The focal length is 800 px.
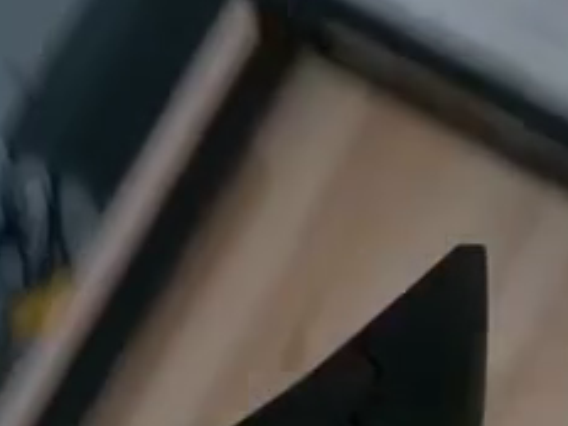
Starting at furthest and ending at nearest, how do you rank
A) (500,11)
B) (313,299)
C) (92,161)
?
1. (92,161)
2. (313,299)
3. (500,11)

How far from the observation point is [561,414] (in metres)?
0.340

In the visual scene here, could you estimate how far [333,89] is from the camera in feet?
1.244

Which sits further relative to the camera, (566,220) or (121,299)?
(121,299)

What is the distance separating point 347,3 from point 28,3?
1.300 metres

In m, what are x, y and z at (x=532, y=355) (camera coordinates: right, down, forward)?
(0.109, 0.064, 0.345)

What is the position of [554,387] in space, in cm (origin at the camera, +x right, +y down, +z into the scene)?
(11.8, 7.8, 34.2)

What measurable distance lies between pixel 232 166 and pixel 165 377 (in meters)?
0.103

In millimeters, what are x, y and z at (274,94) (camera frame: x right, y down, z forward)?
(-4, -56, 388)

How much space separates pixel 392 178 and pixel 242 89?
0.081 metres

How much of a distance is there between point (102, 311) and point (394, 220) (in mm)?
144

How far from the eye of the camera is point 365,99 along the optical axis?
37.4cm

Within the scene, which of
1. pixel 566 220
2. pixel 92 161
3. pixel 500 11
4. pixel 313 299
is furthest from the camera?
pixel 92 161

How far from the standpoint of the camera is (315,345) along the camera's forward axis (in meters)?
0.379

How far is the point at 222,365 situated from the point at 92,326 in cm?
6.4

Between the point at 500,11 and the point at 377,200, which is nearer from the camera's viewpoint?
the point at 500,11

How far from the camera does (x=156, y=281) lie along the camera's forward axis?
1.327ft

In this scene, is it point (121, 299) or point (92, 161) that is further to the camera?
point (92, 161)

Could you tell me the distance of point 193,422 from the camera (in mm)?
397

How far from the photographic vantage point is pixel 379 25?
0.219 meters

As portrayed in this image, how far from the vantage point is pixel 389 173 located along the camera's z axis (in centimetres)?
36.9

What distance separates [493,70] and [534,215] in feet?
0.501

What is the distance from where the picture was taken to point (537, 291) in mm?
345
